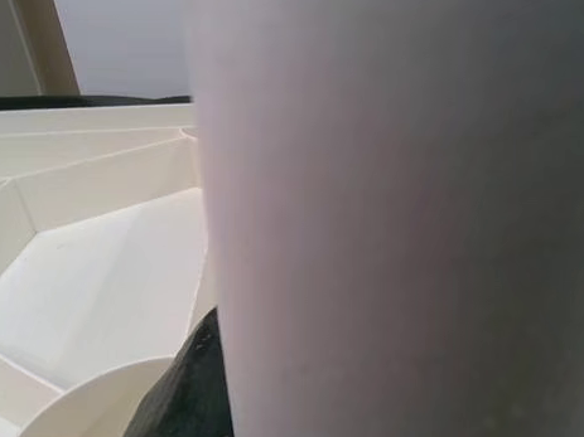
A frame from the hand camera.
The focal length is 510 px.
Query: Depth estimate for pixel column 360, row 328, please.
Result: about 5.2 cm
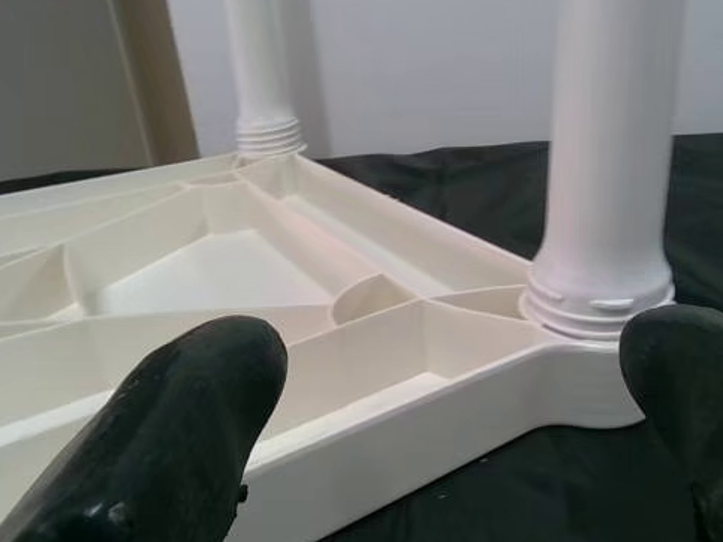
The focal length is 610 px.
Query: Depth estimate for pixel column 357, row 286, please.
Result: about 26.1 cm
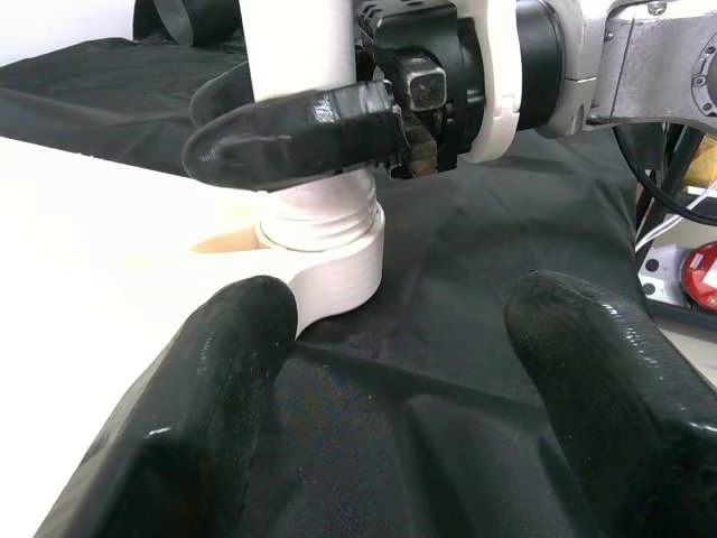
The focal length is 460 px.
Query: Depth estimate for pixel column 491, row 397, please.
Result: about 17.1 cm
